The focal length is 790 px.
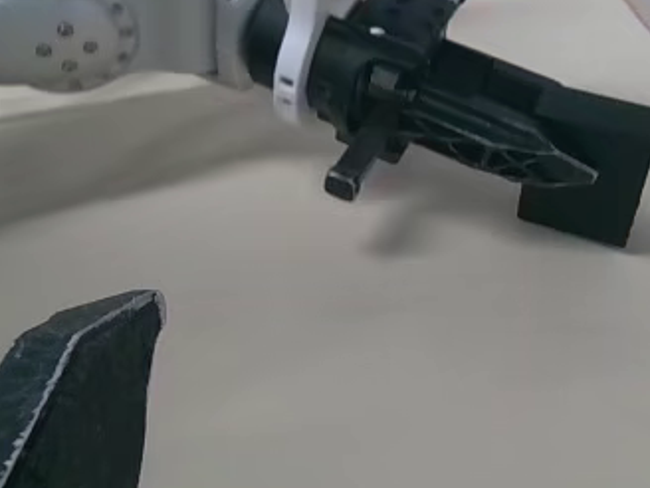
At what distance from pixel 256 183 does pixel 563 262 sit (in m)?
0.13

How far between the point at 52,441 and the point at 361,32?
233mm

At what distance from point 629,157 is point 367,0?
0.363 feet

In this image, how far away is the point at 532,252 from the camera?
0.968 ft

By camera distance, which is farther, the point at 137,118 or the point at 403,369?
the point at 137,118

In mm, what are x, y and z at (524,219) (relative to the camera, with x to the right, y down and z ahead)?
(78, -10, 305)

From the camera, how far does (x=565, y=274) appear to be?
0.29 m

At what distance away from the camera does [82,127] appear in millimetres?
344

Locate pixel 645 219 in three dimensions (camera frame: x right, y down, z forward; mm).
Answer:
(127, -10, 304)

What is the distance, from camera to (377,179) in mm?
323

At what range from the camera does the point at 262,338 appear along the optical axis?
0.27 metres

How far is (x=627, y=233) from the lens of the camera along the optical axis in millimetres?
290

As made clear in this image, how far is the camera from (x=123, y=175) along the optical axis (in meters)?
0.33

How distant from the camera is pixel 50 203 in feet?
1.04

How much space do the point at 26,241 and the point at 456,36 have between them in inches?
8.75

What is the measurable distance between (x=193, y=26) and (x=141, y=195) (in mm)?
70

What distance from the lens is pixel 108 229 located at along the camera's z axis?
30.6 centimetres

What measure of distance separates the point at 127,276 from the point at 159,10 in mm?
99

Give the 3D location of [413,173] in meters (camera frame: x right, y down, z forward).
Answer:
(0.037, -0.029, 0.324)
